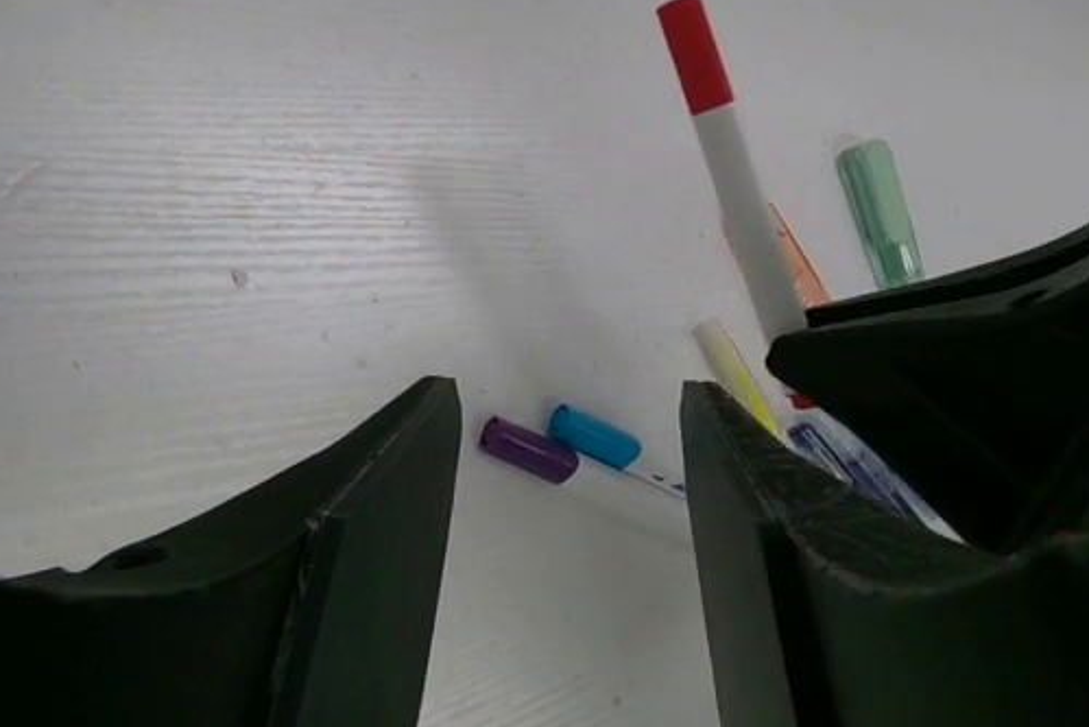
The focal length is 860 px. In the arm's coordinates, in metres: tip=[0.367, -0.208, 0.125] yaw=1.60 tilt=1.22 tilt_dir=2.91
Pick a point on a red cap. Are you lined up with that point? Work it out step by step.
Red cap: pixel (688, 33)
Spot straight below the gripper: (347, 442)
Offset right in the image ≈ 0.053 m
Offset up in the image ≈ 0.100 m
Image right, in the arm's axes = (cos(yaw), sin(yaw)) = (cos(1.60), sin(1.60)) = (-0.029, 1.000)
Image up, in the arm's axes = (-sin(yaw), cos(yaw)) = (-1.000, -0.029)
Move = offset right × image right + offset up × image up = 0.053 × (-0.029, 1.000) + 0.100 × (-1.000, -0.029) = (-0.102, 0.050) m
Goal = tip + move = (0.367, -0.208) + (-0.102, 0.050) = (0.265, -0.158) m
Distance to move = √((-0.102)² + 0.050²) = 0.114 m
Lined up (within 0.02 m)? 0.114 ≥ 0.02, so no
